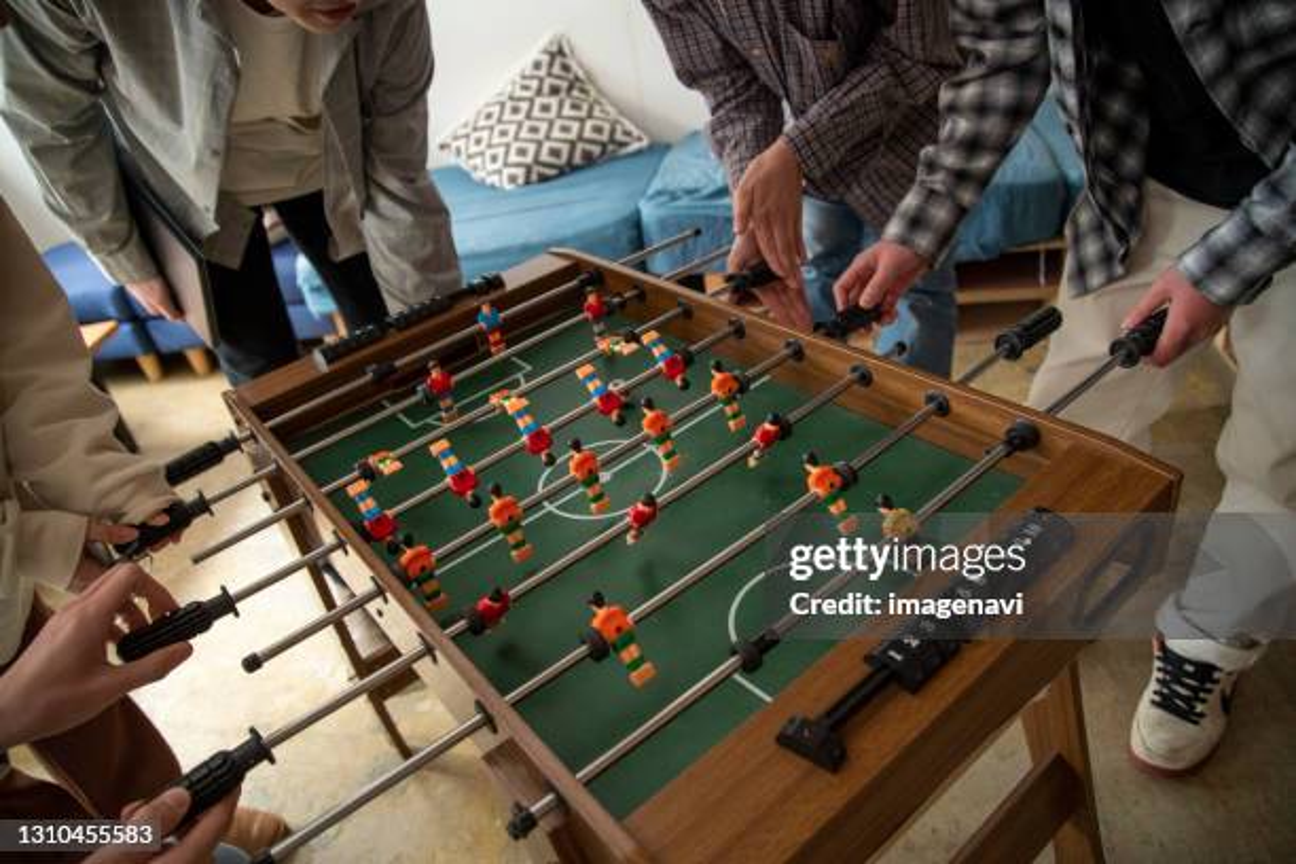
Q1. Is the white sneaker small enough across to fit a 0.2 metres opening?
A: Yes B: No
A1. A: Yes

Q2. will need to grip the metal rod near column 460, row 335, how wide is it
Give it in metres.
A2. 0.01 metres.

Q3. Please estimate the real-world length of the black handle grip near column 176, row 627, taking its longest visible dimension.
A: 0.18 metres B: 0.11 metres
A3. B: 0.11 metres

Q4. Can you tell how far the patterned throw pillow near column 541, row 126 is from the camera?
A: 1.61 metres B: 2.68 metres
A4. B: 2.68 metres

